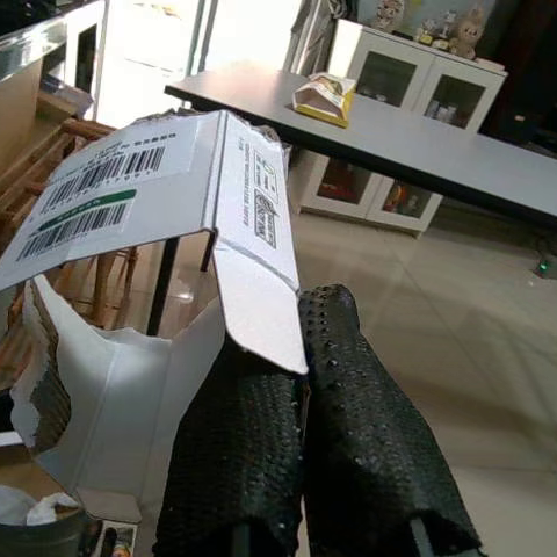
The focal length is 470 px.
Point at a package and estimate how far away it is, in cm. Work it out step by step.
Pixel: (325, 98)
Edge pixels: (296, 90), (351, 104)
Span in pixels = √((351 − 296)² + (104 − 90)²) = 57 px
Real span ≈ 10.3 cm
Depth = focal length × real span / span in pixels = 470 × 10.3 / 57 = 84.9 cm
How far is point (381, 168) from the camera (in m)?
0.725
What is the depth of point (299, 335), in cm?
7.5
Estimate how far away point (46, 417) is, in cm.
12.4
